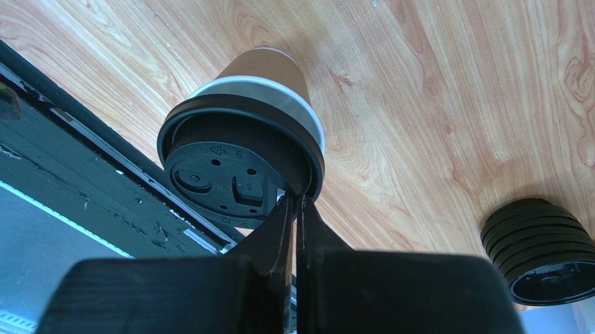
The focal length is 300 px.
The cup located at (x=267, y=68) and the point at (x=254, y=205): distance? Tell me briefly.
The estimated distance from the point at (x=254, y=205) to the cup located at (x=267, y=68) is 8.9 cm.
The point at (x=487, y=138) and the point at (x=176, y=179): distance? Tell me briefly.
The estimated distance from the point at (x=176, y=179) to the point at (x=487, y=138) is 27.2 cm.
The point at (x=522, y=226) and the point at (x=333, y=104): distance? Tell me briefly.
The estimated distance from the point at (x=333, y=104) to the point at (x=522, y=226) is 22.8 cm.
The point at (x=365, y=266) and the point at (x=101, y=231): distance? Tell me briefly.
The estimated distance from the point at (x=101, y=231) to the point at (x=365, y=266) is 42.9 cm.
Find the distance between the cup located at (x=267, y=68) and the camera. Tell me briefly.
The cup located at (x=267, y=68) is at a depth of 18.9 cm.
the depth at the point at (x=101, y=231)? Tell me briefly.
The estimated depth of the point at (x=101, y=231) from the camera is 37.4 cm.
